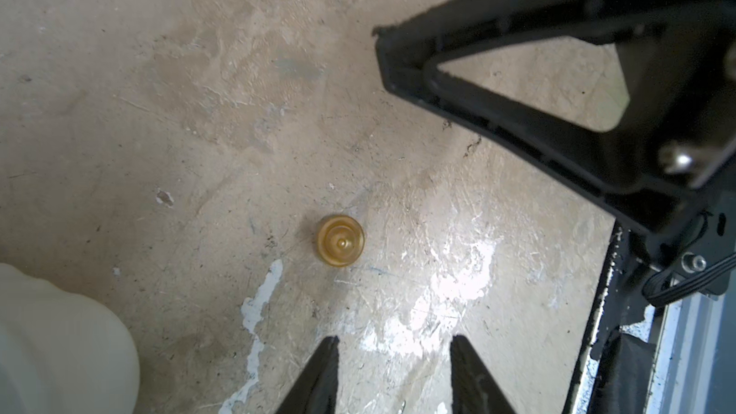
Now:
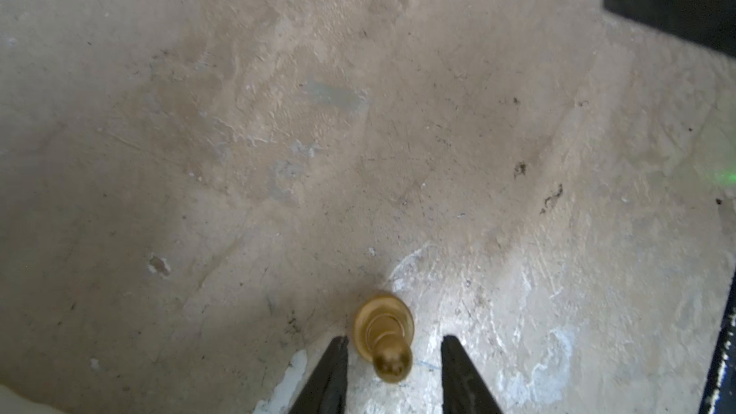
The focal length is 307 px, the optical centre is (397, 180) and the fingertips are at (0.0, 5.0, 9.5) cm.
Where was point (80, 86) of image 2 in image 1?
[98, 63]
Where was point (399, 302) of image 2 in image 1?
[354, 221]
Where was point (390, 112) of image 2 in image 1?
[344, 81]
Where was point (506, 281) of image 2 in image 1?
[438, 208]
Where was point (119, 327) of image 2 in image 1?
[135, 243]
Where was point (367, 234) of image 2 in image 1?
[328, 173]
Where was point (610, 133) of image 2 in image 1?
[518, 96]
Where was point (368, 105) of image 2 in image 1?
[326, 76]
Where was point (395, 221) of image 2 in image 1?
[349, 163]
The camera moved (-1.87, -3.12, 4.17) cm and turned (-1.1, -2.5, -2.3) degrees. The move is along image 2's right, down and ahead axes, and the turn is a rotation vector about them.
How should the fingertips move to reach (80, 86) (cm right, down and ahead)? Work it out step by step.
Same point in image 1: (98, 63)
Lens distortion: small
Corrected for the turn = (98, 63) rotated by (1.1, 2.5, 2.3) degrees = (126, 50)
Shift in x = 126 - 80 = 46 px
Pixels from centre = 126 - 397 = -271 px
Depth = (focal length * move right - pixels from centre * move ahead) / shift = (307 * (-1.87) - (-271) * 4.17) / 46 = (-574.09 - (-1130.07)) / 46 = 555.98 / 46 = 12.1 cm
Right of the camera ~ -12.5 cm
Down from the camera ~ -3.5 cm
From the fingertips = (right, down, depth) - fingertips = (-12.5, -3.5, 12.1) - (0.0, 5.0, 9.5) = (-12.5, -8.5, 2.6) cm
Between the fingers? no
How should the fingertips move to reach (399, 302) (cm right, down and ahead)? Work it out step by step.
Same point in image 1: (354, 221)
Lens distortion: small
Corrected for the turn = (354, 221) rotated by (1.1, 2.5, 2.3) degrees = (366, 213)
Shift in y = 213 - 302 = -89 px
Pixels from centre = 213 - 180 = 33 px
Depth = (focal length * move down - pixels from centre * move ahead) / shift = (307 * (-3.12) - 33 * 4.17) / (-89) = (-957.84 - 137.61) / (-89) = -1095.45 / (-89) = 12.3 cm
Right of the camera ~ 0.1 cm
Down from the camera ~ 4.6 cm
From the fingertips = (right, down, depth) - fingertips = (0.1, 4.6, 12.3) - (0.0, 5.0, 9.5) = (0.1, -0.4, 2.8) cm
Between the fingers? no
